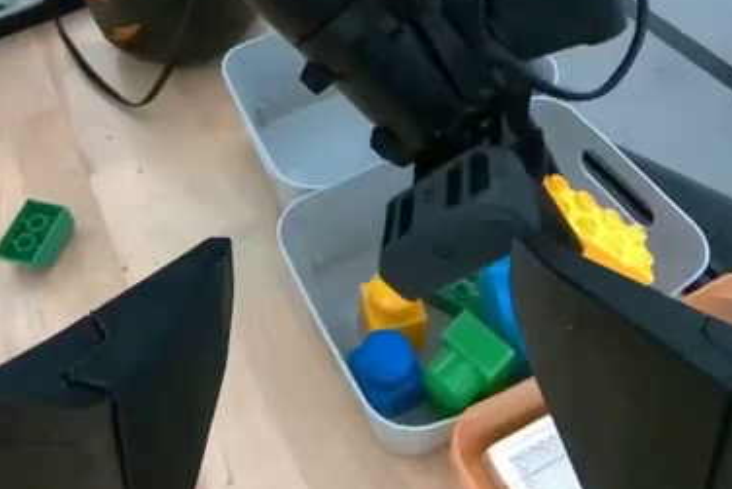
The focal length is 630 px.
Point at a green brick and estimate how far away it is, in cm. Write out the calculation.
Position in the image: (41, 228)
Opposite edges: (19, 264), (54, 205)
Size in the image = √((54 − 19)² + (264 − 205)²) = 69 px
Actual size ≈ 4.6 cm
Distance = focal length × actual size ÷ size in the image = 630 × 4.6 ÷ 69 = 42.0 cm
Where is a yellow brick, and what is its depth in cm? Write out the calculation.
Position in the image: (388, 312)
Opposite edges: (360, 301), (425, 321)
Size in the image = √((425 − 360)² + (321 − 301)²) = 68 px
Actual size ≈ 3.7 cm
Distance = focal length × actual size ÷ size in the image = 630 × 3.7 ÷ 68 = 34.3 cm
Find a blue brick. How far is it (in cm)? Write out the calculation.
Position in the image: (382, 363)
Opposite edges: (368, 335), (408, 408)
Size in the image = √((408 − 368)² + (408 − 335)²) = 83 px
Actual size ≈ 4.3 cm
Distance = focal length × actual size ÷ size in the image = 630 × 4.3 ÷ 83 = 32.6 cm
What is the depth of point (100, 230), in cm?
44.6
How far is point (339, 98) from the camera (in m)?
0.506
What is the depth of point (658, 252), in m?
0.342
